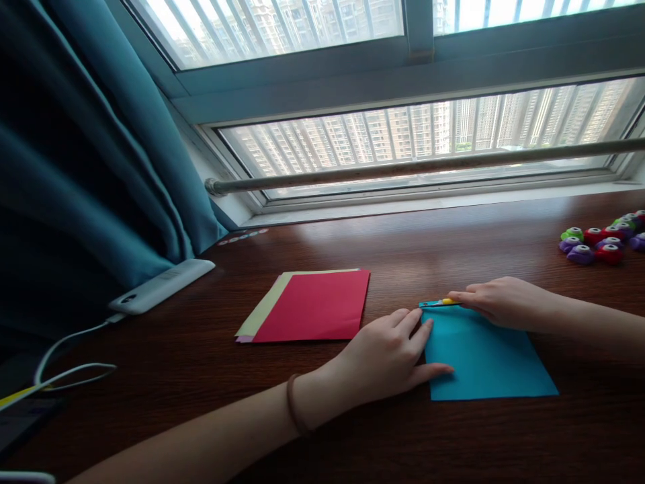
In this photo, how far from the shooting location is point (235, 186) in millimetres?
667

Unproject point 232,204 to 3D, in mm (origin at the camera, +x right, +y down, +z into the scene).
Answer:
(-247, -147, 753)

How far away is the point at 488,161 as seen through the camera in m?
0.382

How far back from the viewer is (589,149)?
0.933ft

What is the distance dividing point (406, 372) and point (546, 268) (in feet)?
0.961

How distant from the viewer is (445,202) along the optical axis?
1.799ft

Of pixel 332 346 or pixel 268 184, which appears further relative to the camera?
pixel 268 184

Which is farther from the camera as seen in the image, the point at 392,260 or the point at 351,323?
the point at 392,260

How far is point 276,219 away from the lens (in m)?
0.737

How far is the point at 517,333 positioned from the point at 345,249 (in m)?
0.364

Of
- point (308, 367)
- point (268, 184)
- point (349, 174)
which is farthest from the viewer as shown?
point (268, 184)

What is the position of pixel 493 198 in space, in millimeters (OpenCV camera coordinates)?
(497, -177, 498)

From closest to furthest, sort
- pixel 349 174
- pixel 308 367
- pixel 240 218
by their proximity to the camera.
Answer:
pixel 308 367 < pixel 349 174 < pixel 240 218

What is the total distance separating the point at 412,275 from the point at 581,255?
0.277m

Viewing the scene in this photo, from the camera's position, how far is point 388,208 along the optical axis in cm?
60.7

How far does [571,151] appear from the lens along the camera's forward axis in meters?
0.298

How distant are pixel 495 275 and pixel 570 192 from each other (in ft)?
1.694

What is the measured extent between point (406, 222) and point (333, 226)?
20.4 cm

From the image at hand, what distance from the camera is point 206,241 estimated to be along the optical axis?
66.0 centimetres

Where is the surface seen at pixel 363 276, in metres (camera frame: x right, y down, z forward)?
(0.072, 0.081, 0.373)

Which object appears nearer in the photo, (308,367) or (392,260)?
(308,367)

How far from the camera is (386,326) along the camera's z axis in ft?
0.735

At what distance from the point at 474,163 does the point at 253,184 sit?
56.0 cm
